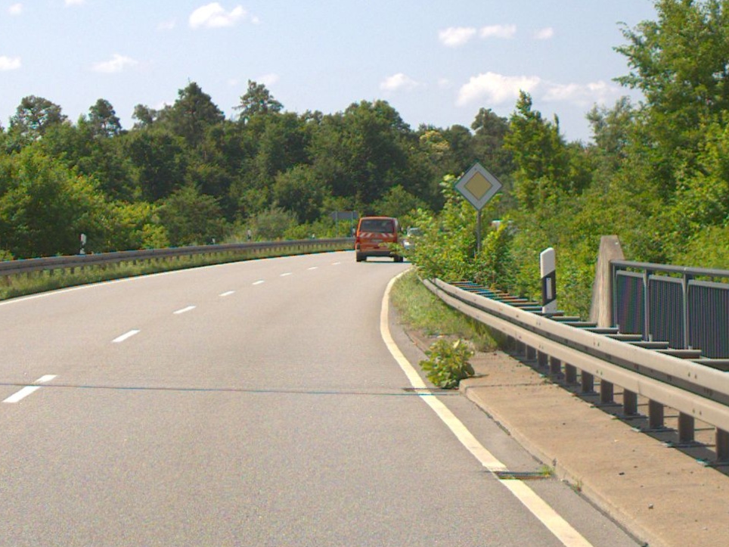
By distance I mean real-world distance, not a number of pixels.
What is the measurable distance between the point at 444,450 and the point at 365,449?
1.96 ft

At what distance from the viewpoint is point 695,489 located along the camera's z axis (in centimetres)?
1468

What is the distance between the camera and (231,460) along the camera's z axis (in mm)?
17360

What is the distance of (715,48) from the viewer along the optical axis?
4535cm

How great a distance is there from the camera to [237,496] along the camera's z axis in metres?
14.9

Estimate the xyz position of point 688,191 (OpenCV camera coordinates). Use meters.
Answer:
(5.72, -1.44, 46.14)

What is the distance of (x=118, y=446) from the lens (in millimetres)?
18420

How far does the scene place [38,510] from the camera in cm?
1414

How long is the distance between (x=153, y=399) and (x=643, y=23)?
84.3 ft

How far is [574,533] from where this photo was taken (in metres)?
13.3

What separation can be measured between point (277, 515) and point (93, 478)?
86.8 inches

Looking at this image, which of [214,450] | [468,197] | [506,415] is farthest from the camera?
[468,197]

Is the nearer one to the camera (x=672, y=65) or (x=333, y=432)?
(x=333, y=432)

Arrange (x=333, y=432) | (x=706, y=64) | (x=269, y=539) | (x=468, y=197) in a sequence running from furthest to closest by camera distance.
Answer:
(x=706, y=64), (x=468, y=197), (x=333, y=432), (x=269, y=539)

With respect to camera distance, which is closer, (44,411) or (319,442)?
(319,442)

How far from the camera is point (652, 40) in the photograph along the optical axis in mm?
47315

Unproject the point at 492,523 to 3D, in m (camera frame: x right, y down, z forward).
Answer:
(0.67, 1.31, 13.69)

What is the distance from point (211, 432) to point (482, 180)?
22153 millimetres

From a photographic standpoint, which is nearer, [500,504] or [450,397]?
[500,504]

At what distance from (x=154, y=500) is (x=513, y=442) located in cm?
501

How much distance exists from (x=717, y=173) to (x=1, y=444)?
26197 mm

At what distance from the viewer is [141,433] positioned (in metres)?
19.4

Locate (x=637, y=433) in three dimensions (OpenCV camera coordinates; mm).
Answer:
(1943, 1138, 18637)
